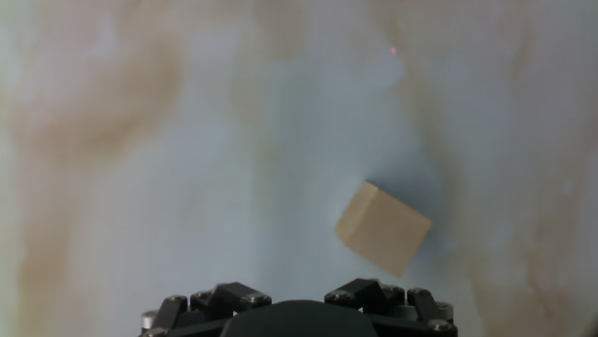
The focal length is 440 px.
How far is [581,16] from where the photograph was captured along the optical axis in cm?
43.3

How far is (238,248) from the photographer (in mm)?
425

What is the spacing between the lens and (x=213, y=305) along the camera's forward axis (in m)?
0.145

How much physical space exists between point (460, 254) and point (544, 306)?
0.109m

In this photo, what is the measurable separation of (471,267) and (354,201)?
0.144 meters

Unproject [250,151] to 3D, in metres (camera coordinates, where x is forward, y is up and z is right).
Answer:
(0.418, 0.017, -0.046)

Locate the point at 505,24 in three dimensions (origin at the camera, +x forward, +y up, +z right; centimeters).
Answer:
(42.8, 14.1, 20.2)

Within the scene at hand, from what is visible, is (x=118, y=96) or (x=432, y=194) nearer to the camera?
(x=118, y=96)

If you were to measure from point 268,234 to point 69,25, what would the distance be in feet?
0.858

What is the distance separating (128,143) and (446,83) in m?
0.308

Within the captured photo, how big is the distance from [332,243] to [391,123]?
131 mm

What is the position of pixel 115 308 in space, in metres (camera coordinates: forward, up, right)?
(0.421, -0.132, -0.174)

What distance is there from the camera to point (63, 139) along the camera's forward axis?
15.89 inches

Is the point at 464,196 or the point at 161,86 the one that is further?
the point at 464,196

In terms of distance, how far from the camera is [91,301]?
0.419 meters

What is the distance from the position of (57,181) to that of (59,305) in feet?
0.383

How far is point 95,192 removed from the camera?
41.0 centimetres

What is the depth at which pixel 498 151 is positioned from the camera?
438mm

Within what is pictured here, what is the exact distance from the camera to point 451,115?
431 millimetres

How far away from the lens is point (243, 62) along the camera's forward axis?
41.0cm
